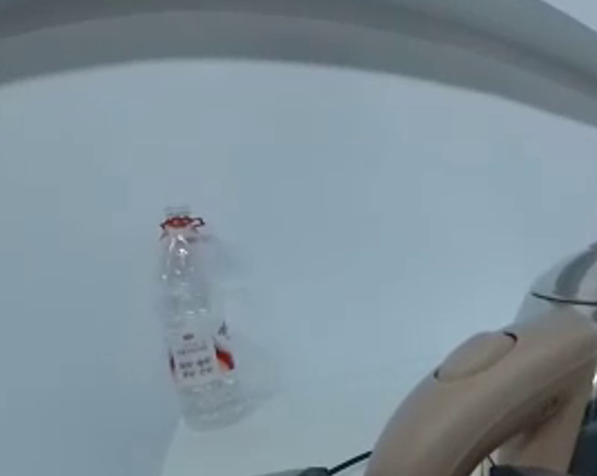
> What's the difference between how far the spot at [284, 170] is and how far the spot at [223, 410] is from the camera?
Approximately 10.7cm.
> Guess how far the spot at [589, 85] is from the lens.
Approximately 68.1cm.
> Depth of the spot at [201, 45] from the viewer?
Approximately 55.3cm.
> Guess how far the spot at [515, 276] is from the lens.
Approximately 60.5cm.
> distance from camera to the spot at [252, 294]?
Approximately 53.6cm.
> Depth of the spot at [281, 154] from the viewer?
Approximately 55.9cm.
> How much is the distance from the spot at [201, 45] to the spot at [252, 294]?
Approximately 40.7cm.
